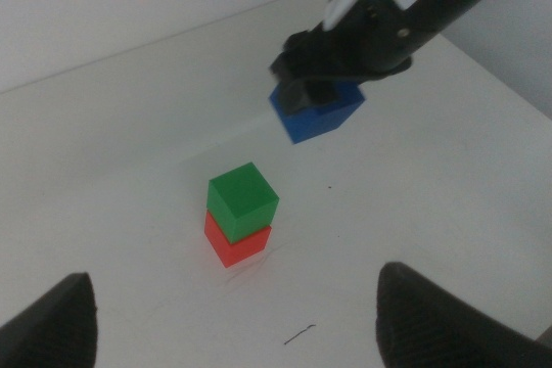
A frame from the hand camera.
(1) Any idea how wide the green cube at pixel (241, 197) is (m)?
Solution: 0.064 m.
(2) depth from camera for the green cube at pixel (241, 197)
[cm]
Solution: 43.4 cm.
